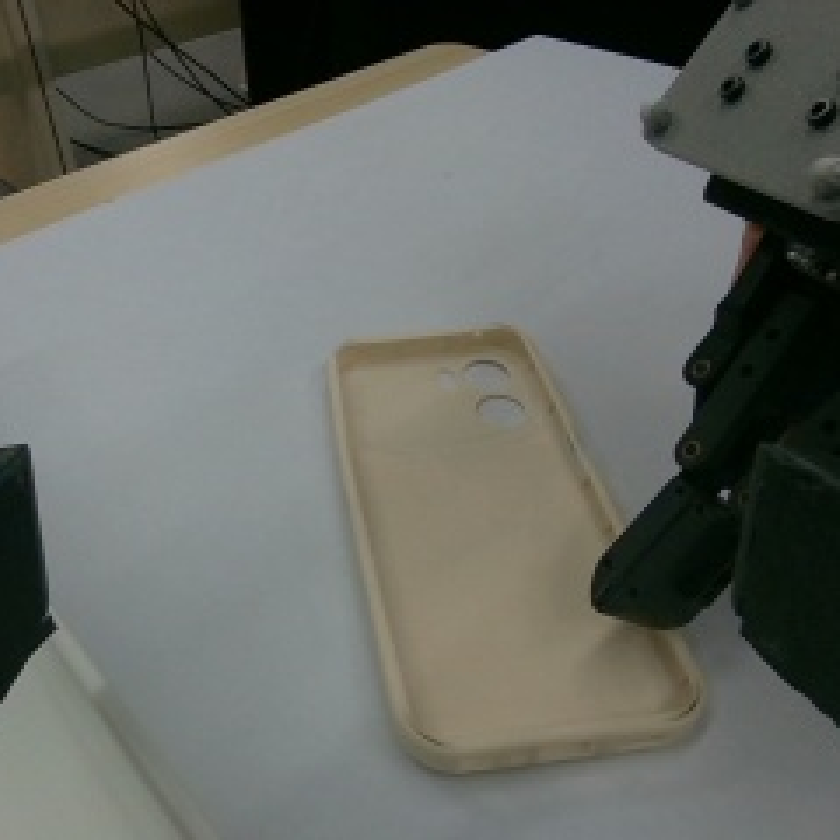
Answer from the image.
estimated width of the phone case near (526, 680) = 3 inches
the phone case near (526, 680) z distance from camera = 8 inches
